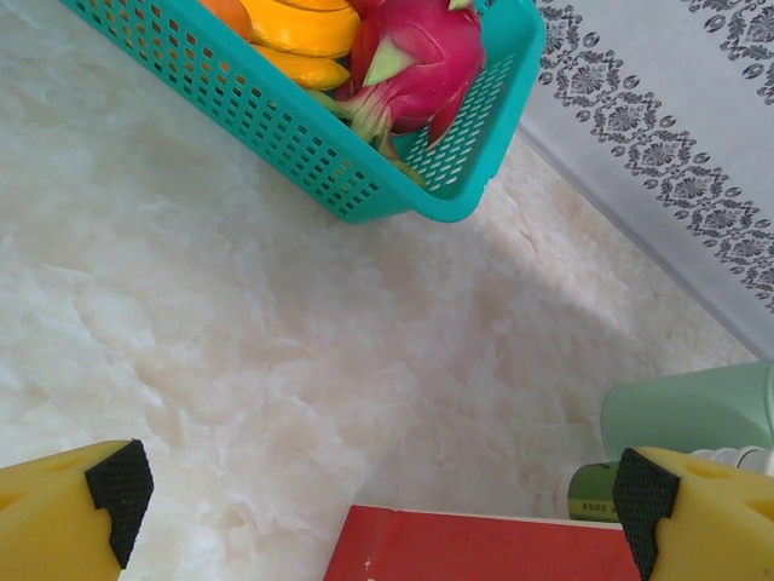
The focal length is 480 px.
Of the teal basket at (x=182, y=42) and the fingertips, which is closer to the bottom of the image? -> the fingertips
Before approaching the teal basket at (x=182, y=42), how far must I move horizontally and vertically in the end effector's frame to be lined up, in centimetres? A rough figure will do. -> 11 left, 8 up
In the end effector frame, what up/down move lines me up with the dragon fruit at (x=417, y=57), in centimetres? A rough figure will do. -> 8 up
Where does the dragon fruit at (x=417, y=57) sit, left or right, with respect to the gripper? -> right
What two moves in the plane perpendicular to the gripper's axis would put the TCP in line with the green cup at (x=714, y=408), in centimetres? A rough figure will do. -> 26 right, 17 down
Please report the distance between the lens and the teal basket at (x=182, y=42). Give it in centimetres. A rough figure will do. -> 26
